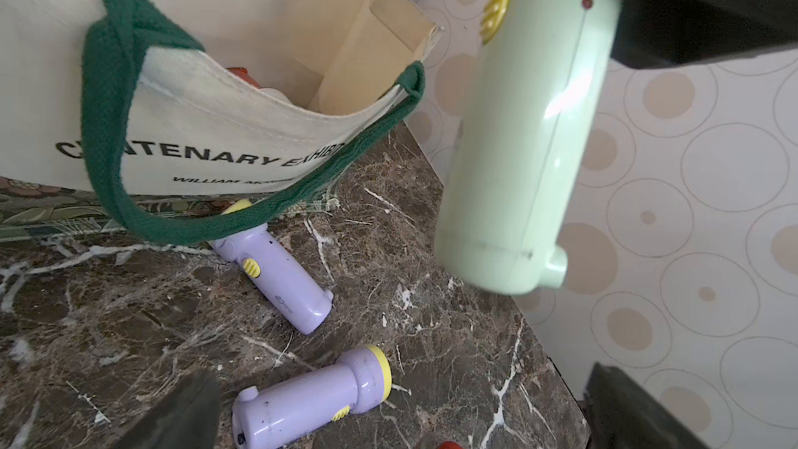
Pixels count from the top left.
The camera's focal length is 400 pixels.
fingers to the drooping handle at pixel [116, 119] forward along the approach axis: 8 cm.
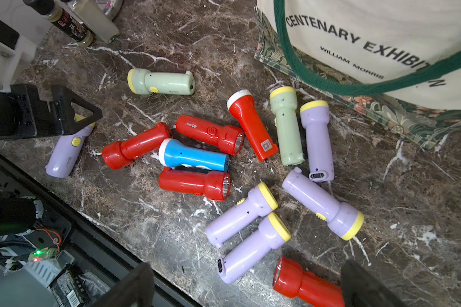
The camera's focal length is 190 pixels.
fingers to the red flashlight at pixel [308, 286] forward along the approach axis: 11 cm.
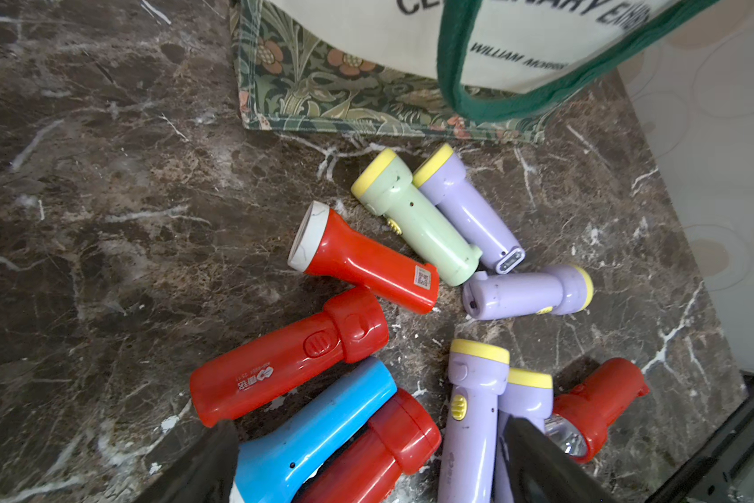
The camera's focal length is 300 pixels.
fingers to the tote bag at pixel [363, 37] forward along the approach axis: 14 cm.
